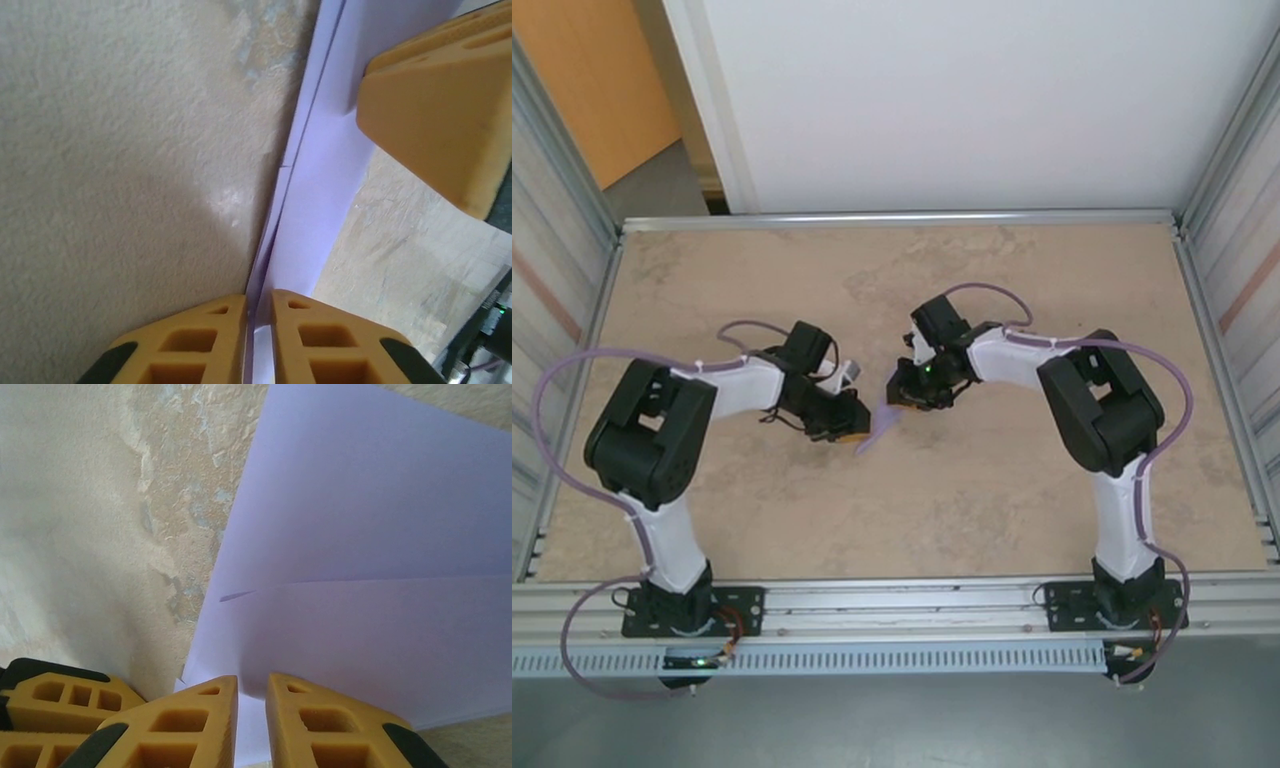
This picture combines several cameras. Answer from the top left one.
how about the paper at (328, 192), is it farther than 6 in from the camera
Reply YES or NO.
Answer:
NO.
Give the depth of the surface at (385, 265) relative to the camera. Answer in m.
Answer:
That's 0.152 m.
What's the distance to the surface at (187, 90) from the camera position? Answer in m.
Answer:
Roughly 0.061 m.
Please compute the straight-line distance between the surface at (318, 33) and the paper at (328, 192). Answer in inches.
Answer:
Best guess: 1.9 in.
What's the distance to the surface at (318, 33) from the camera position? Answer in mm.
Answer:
Roughly 74 mm.
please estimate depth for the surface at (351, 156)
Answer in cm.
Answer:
Close to 10.2 cm.
